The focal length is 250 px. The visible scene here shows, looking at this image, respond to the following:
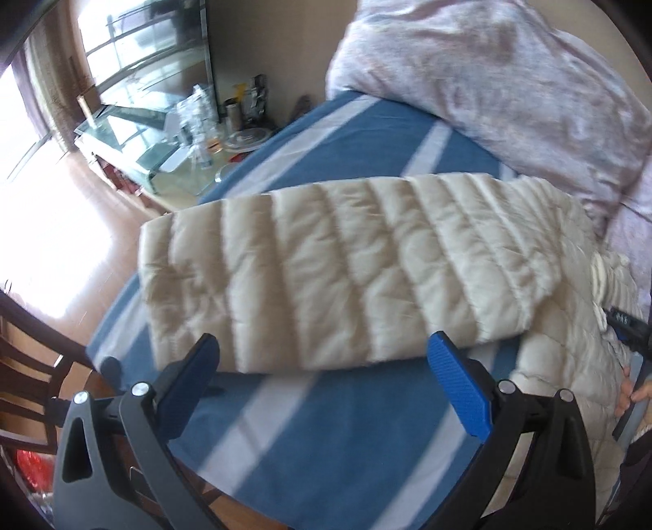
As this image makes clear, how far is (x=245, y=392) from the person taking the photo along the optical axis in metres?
0.151

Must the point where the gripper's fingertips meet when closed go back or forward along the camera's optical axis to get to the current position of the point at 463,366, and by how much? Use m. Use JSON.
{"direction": "back", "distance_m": 0.054}

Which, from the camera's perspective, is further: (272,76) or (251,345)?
(272,76)

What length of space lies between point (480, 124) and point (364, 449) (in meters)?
0.434

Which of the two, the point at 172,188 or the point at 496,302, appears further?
the point at 172,188

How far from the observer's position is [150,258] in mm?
164

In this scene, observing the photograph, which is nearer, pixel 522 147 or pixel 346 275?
pixel 346 275

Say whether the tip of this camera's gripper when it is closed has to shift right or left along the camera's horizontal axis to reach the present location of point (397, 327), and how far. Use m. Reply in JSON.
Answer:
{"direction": "right", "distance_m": 0.050}

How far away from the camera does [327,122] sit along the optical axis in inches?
11.71

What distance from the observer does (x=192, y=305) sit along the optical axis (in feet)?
0.515

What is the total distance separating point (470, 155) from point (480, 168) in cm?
2.9

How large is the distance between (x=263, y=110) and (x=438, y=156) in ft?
1.986

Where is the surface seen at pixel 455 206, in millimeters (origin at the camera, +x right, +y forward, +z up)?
(127, 214, 57)

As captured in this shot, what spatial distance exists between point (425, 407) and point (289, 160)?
26.7cm

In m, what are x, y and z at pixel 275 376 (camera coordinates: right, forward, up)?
(-0.033, 0.159, -0.076)

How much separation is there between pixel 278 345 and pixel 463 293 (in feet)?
0.463

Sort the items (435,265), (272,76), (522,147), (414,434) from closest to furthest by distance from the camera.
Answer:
(414,434)
(435,265)
(522,147)
(272,76)

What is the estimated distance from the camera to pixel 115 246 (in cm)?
85.8

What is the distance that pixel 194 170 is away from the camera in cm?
61.7

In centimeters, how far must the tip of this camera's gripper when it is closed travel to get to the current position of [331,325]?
2.8

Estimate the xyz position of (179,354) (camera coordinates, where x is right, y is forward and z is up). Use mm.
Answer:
(-97, 140, -59)

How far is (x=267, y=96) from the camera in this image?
633 mm

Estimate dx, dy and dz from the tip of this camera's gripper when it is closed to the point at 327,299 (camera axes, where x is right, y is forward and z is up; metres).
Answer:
(0.002, 0.033, 0.012)

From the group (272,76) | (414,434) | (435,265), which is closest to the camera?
(414,434)

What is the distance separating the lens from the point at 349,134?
0.288 meters

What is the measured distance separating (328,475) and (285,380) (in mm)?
78

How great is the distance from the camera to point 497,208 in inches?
8.35
